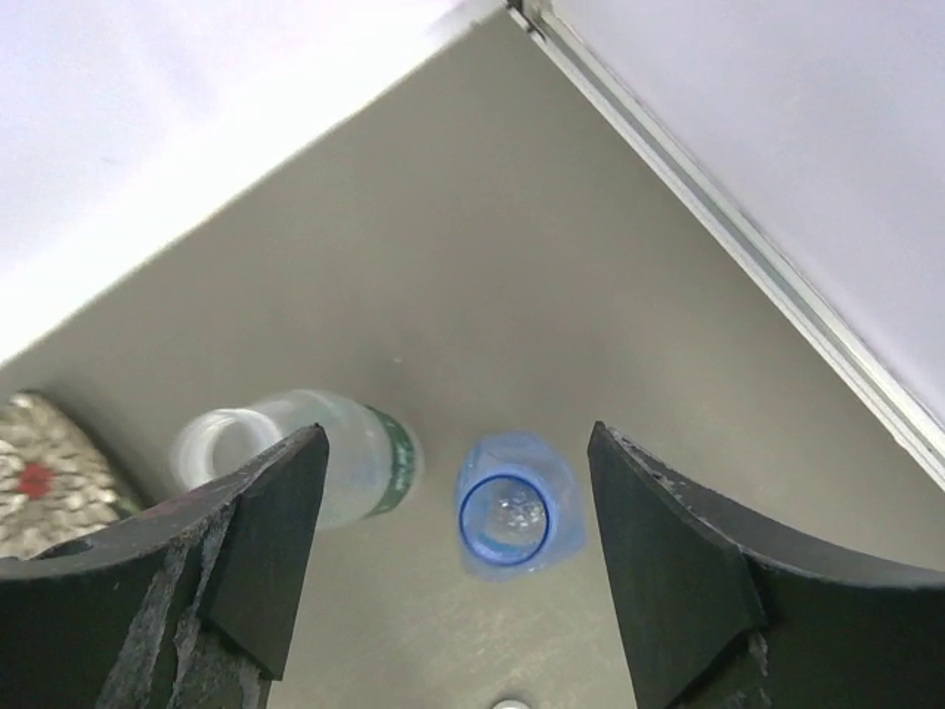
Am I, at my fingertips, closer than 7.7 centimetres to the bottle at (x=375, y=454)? No
